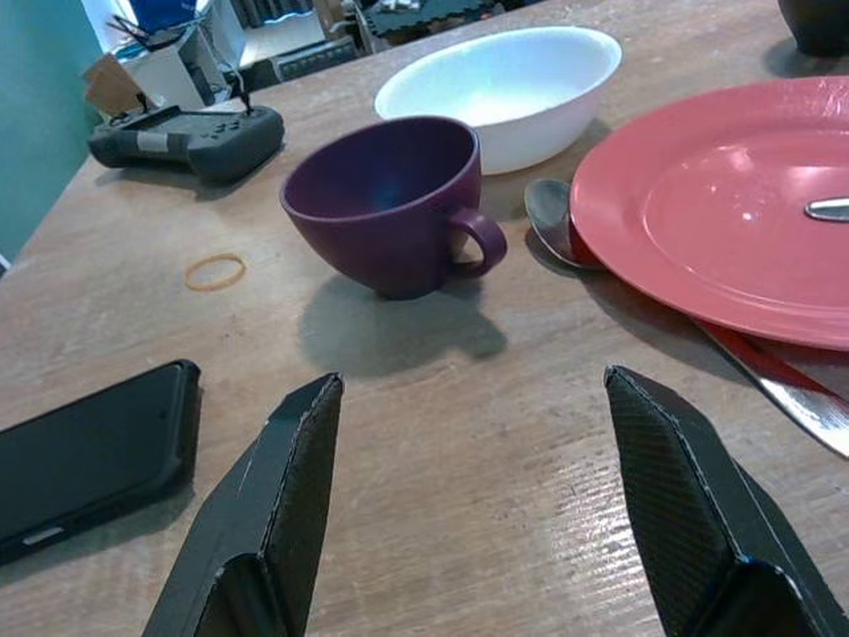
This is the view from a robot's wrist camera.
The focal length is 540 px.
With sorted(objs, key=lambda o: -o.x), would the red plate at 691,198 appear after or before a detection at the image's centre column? before
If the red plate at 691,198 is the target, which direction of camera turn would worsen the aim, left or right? left
